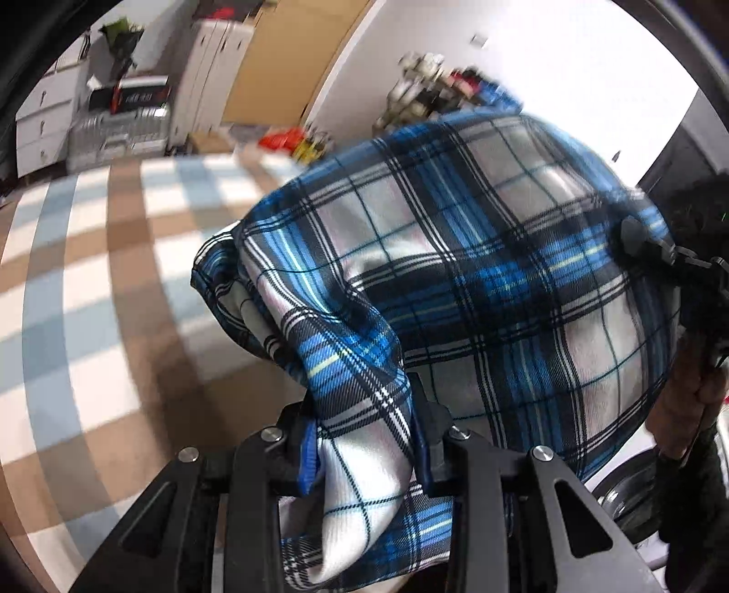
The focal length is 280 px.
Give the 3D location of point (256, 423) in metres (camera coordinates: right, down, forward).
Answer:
(-0.093, 0.097, 0.216)

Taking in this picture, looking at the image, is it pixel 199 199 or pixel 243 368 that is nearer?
pixel 243 368

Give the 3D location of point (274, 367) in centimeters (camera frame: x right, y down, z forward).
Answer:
(-8.7, 5.6, 25.9)

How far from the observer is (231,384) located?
0.742ft

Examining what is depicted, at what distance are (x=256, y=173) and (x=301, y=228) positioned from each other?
0.44 metres

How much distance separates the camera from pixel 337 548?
0.209ft

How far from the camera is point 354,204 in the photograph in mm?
127

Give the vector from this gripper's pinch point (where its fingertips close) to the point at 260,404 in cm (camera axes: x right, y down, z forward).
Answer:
(-9.2, 5.0, 9.9)

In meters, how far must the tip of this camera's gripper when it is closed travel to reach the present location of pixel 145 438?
0.19

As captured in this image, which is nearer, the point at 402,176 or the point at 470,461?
the point at 470,461

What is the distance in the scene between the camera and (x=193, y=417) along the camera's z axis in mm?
189

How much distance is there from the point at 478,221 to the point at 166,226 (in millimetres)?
361

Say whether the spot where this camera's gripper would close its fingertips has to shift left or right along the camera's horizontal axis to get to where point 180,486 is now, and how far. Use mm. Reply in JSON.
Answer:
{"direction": "left", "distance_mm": 47}

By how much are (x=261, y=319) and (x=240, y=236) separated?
4.0 cm

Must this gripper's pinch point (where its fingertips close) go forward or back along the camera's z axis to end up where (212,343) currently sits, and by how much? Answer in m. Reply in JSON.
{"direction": "forward", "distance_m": 0.109}

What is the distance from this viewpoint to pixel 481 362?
0.390 feet

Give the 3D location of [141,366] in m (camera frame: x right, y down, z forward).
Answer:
(-0.196, 0.050, 0.186)

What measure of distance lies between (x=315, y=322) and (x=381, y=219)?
5.8 centimetres

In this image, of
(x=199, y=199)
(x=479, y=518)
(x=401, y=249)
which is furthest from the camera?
(x=199, y=199)

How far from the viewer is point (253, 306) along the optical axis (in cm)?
12.0

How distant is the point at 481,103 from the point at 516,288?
1317 millimetres

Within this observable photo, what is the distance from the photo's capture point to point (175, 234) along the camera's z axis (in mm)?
290

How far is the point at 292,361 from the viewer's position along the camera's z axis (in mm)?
106

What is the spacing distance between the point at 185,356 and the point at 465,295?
0.772 ft

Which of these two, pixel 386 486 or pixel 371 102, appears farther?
pixel 371 102

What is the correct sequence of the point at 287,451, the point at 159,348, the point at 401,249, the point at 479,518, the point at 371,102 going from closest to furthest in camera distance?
the point at 479,518 < the point at 287,451 < the point at 401,249 < the point at 159,348 < the point at 371,102

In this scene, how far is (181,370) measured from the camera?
0.21 meters
